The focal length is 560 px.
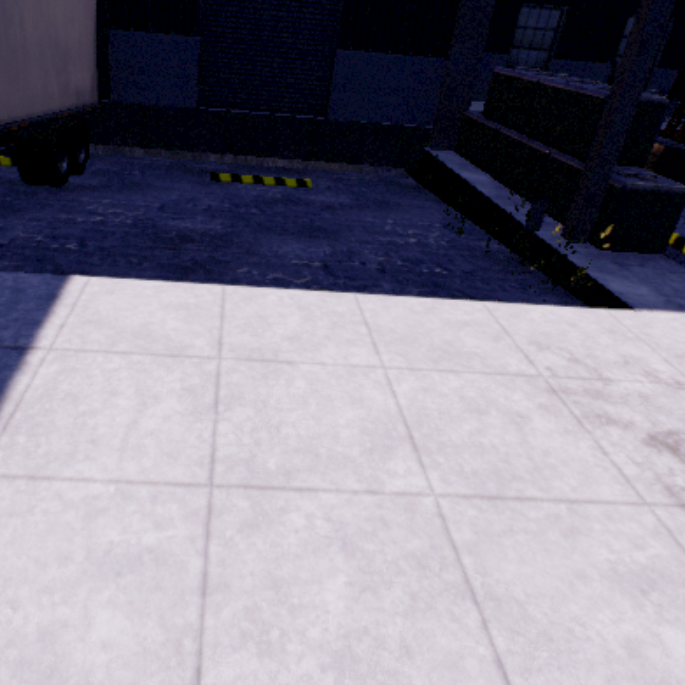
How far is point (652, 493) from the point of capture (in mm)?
3748

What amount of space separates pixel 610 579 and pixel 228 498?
1.93 metres

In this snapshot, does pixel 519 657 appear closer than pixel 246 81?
Yes

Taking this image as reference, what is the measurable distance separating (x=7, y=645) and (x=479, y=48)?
43.6ft

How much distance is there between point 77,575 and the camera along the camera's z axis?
2.51 metres

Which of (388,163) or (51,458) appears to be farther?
(388,163)

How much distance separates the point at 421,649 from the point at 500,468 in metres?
1.35

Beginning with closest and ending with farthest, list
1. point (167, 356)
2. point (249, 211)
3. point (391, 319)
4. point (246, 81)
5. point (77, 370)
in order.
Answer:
point (77, 370) → point (167, 356) → point (391, 319) → point (249, 211) → point (246, 81)

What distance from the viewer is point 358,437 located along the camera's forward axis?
12.1ft

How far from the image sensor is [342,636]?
8.42ft

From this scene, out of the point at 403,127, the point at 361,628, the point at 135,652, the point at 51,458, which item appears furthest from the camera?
the point at 403,127

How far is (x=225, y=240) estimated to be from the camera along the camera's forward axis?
7913mm

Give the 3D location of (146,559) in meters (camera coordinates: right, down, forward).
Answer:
(-0.94, 1.01, 2.65)

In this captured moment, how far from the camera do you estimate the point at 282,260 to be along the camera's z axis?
7510mm

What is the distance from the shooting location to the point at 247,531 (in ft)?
9.54

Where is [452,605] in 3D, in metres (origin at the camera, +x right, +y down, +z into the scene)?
(0.47, 1.18, 2.81)

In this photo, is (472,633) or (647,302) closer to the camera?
(472,633)

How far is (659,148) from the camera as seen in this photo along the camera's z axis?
9.36m

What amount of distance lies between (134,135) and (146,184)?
8.31 feet

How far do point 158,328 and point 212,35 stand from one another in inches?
385

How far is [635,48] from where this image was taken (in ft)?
23.6

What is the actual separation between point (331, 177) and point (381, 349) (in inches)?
369

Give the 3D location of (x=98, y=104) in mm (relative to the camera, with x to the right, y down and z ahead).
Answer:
(-5512, -5389, 11504)
